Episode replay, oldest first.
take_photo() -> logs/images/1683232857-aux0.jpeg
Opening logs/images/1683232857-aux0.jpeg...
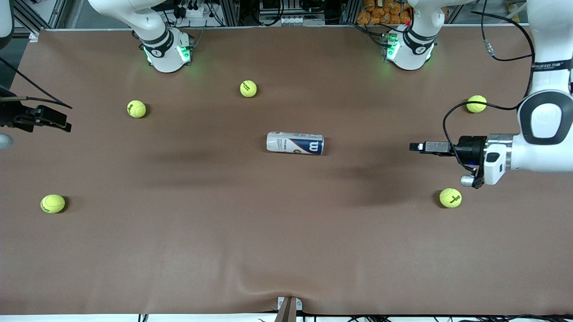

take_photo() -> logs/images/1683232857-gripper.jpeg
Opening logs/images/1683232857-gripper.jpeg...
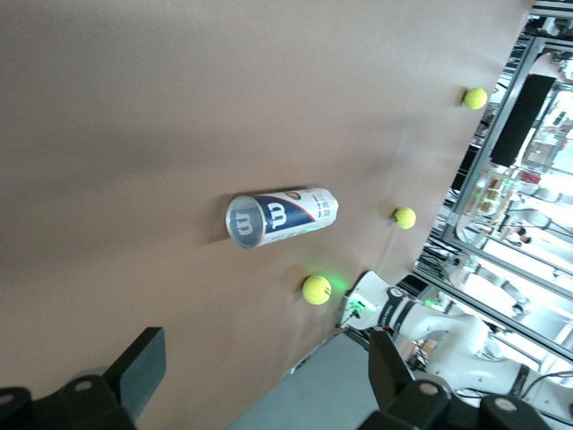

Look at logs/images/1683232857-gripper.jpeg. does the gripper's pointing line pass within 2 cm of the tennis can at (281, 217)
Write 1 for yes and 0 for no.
0
